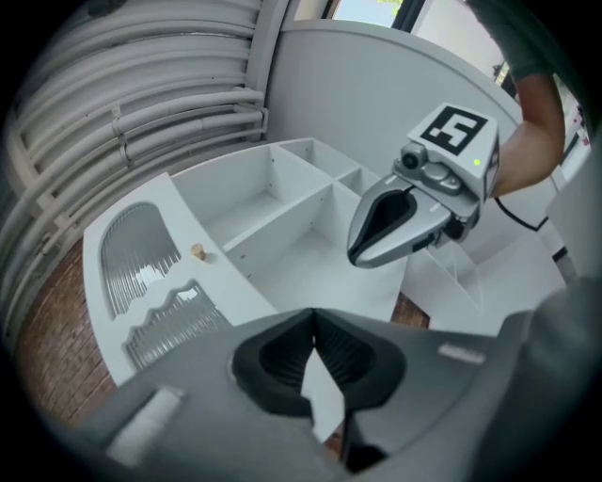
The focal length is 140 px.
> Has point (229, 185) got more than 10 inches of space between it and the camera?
Yes.
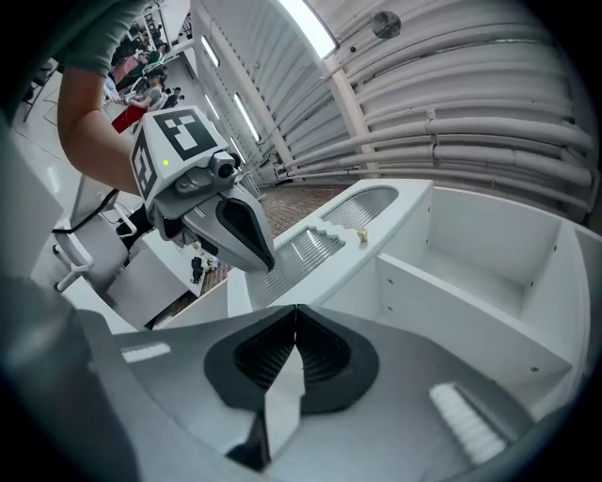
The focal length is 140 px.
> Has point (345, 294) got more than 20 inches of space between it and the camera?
No.
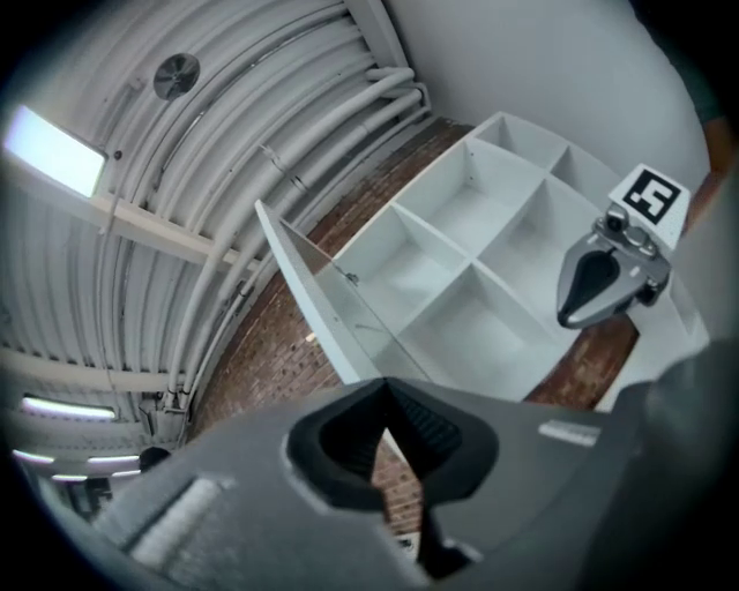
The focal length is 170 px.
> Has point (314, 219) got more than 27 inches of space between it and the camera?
Yes.
